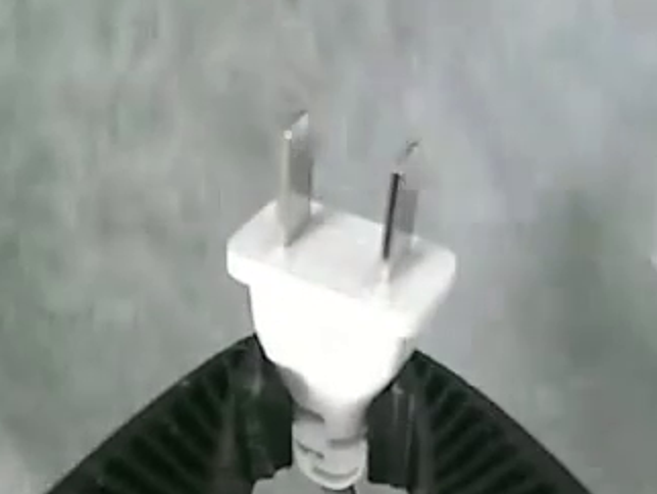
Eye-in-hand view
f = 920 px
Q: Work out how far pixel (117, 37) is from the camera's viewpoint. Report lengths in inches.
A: Around 7.1 inches.
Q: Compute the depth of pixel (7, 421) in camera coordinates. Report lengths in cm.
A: Around 24.8 centimetres.
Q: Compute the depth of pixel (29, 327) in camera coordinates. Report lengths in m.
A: Around 0.229 metres.
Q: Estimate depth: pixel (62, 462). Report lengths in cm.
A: Around 25.2 centimetres.
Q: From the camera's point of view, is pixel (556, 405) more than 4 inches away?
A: Yep.
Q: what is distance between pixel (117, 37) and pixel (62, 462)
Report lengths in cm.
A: Around 12.4 centimetres.
